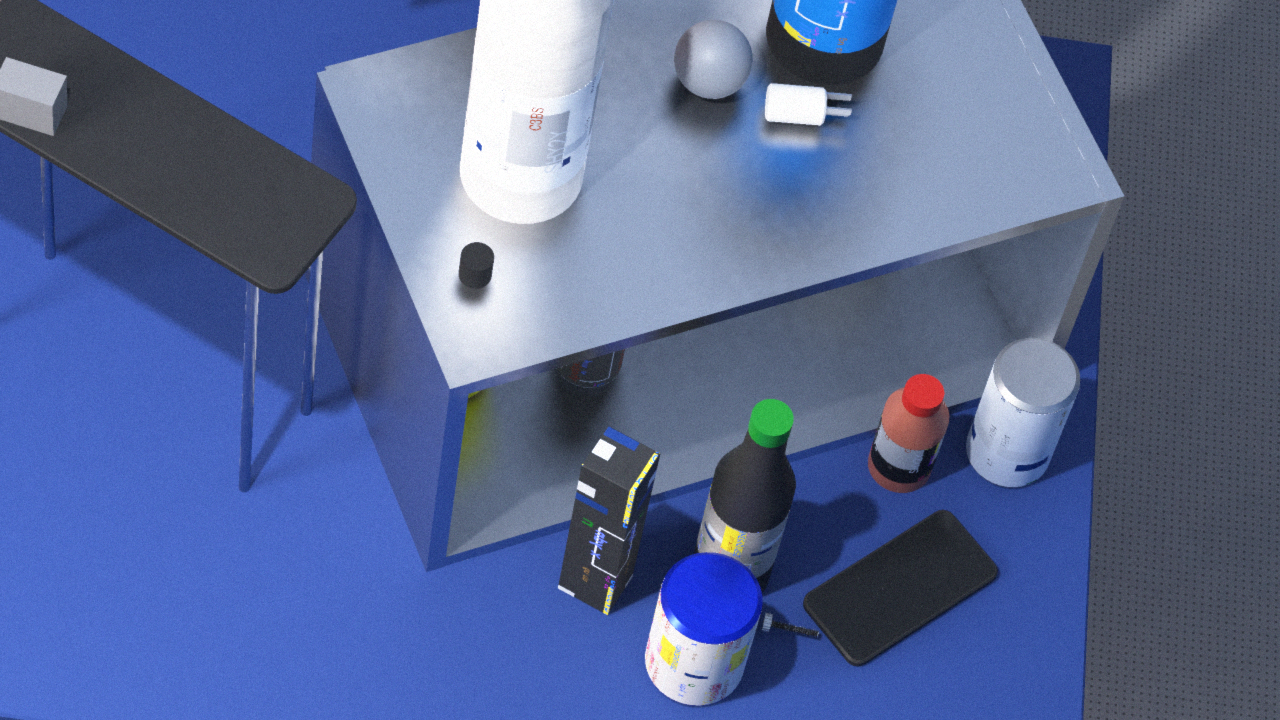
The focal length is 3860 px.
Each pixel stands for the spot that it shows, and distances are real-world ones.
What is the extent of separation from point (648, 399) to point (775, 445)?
0.261m

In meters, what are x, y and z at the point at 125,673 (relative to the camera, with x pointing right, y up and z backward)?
(-0.375, -0.228, -2.814)

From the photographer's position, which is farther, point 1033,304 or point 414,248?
point 1033,304

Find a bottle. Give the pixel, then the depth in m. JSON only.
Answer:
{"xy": [909, 435], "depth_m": 2.893}

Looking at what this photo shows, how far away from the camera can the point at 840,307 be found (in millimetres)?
3025

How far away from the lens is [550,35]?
8.310 ft

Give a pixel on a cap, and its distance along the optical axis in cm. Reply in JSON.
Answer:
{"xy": [476, 265], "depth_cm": 267.8}

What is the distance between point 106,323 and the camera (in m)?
2.963

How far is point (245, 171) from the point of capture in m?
2.671

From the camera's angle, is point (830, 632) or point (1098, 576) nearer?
point (830, 632)

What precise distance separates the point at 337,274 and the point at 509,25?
1.352 feet

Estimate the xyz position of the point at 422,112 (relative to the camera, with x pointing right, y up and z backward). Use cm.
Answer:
(-15.6, 17.7, -276.7)

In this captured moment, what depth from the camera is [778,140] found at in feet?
9.147

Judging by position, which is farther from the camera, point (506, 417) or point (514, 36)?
point (506, 417)

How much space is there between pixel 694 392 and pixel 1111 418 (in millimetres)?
946

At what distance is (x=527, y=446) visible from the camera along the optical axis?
2931 millimetres

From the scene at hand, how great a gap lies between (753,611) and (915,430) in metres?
0.214

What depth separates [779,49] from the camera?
281.3 centimetres

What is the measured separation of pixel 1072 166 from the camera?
9.200ft
